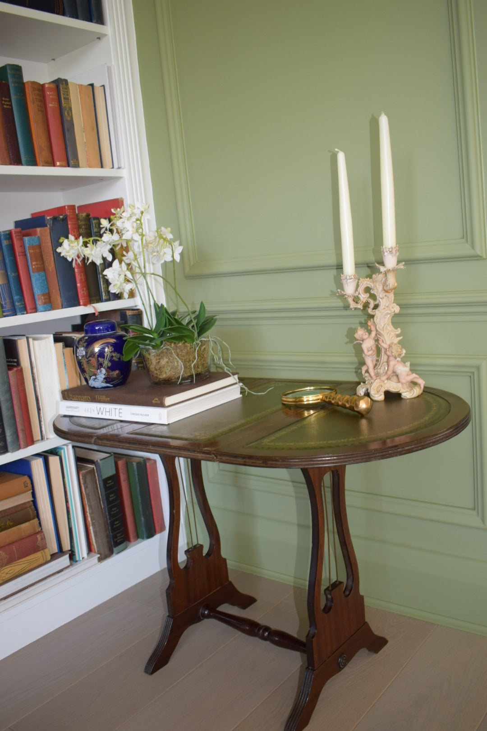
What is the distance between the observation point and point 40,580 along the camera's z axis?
1880 mm

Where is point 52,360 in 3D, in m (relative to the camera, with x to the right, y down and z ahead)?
(-0.57, -0.01, 1.89)

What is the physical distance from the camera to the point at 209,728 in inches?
56.8

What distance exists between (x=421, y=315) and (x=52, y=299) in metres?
1.07

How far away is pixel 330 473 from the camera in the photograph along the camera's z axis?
5.43 feet

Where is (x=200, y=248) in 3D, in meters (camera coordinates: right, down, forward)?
(-0.14, -0.38, 2.03)

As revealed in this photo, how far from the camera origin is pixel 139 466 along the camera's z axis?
2.14m

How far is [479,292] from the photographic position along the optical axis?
4.94ft

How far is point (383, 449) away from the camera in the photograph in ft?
3.73

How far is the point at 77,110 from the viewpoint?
1.94 m

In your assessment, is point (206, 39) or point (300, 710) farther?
point (206, 39)

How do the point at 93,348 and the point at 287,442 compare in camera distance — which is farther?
the point at 93,348

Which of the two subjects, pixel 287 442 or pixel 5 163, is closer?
pixel 287 442

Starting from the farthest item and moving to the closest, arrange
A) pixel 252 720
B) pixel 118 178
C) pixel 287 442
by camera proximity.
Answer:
1. pixel 118 178
2. pixel 252 720
3. pixel 287 442

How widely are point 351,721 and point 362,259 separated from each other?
1.11 metres

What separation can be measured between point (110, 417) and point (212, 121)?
973mm

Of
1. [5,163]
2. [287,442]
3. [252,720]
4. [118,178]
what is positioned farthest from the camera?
[118,178]

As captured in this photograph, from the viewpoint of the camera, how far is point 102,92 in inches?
79.1

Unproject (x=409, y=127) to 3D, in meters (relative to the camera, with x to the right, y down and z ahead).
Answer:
(0.41, -0.58, 1.54)

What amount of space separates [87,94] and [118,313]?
69cm

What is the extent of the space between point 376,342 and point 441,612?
30.9 inches

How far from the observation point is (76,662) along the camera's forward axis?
1750 millimetres

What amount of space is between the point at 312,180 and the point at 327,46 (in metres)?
0.34
